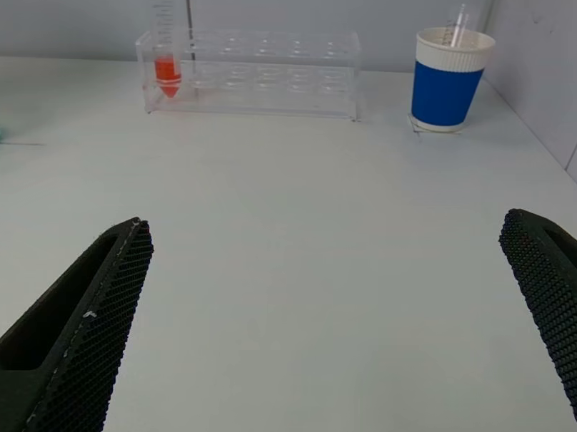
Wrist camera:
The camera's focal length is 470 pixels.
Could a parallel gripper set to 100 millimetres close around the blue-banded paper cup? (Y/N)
Y
